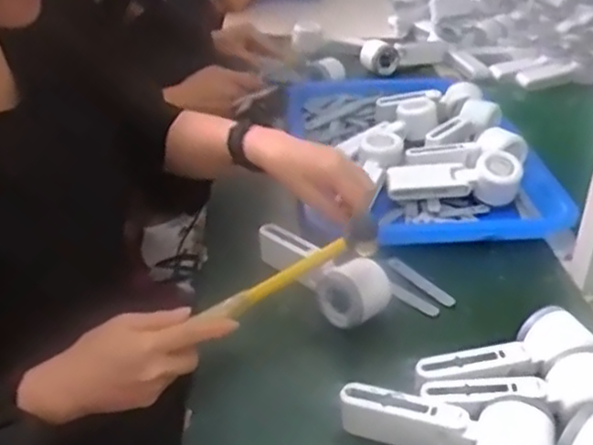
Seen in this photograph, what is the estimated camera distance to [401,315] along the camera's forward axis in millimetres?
700

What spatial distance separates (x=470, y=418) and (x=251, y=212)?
448 millimetres

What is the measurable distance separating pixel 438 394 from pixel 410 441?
0.047 m

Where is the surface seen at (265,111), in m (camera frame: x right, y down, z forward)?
(-0.034, -0.121, 0.773)

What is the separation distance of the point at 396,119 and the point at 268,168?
28.2 centimetres

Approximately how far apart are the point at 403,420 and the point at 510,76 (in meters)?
0.870

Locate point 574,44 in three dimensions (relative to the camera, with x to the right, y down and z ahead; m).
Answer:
(0.511, -0.328, 1.266)

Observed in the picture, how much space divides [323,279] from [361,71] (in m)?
0.668

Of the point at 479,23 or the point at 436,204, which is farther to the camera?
the point at 479,23

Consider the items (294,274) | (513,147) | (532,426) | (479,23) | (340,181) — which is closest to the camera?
(532,426)

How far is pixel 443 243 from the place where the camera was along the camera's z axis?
0.786 metres

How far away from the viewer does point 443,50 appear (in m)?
1.306

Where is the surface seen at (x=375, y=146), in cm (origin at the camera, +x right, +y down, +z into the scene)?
(10.3, -9.9, 91.4)

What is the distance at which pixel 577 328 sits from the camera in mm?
624

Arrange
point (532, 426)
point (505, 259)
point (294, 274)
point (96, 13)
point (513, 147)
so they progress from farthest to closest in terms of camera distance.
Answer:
1. point (96, 13)
2. point (513, 147)
3. point (505, 259)
4. point (294, 274)
5. point (532, 426)

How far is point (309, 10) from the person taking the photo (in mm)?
1656

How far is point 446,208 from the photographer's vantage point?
2.800 feet

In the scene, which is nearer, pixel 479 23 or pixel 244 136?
pixel 244 136

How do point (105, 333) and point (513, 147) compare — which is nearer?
point (105, 333)

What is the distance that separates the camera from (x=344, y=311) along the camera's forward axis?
2.223 ft

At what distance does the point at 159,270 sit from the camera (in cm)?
130.2

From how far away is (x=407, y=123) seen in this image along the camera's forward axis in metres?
0.960

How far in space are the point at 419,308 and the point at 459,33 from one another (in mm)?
791
